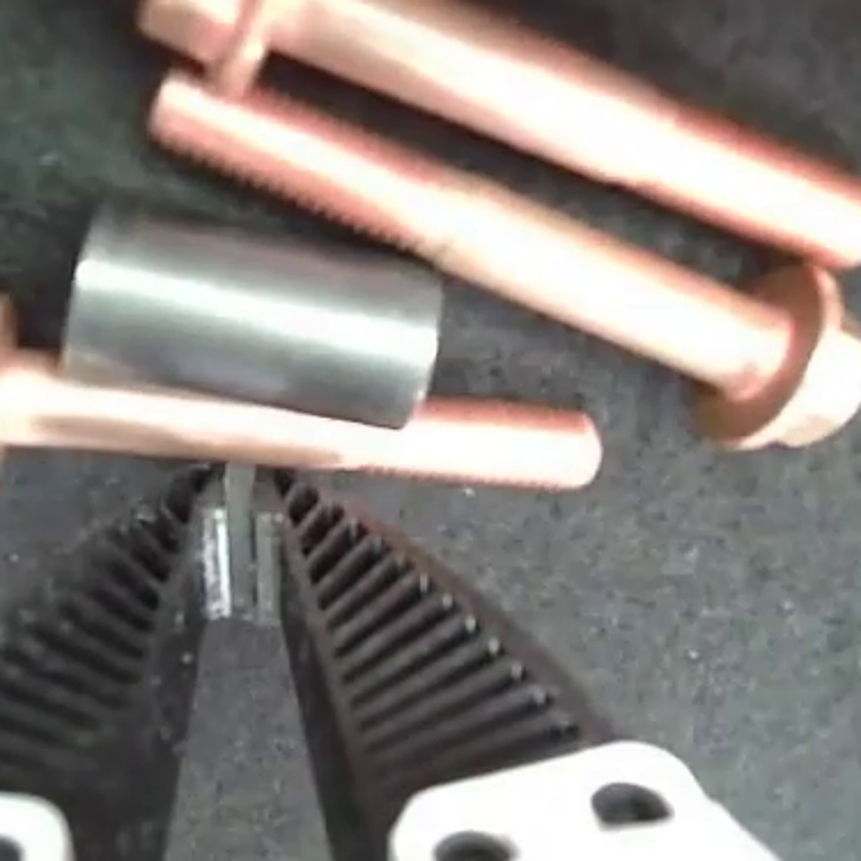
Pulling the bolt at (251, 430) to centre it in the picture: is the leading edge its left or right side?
right
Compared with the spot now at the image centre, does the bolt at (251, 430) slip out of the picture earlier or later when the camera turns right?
earlier
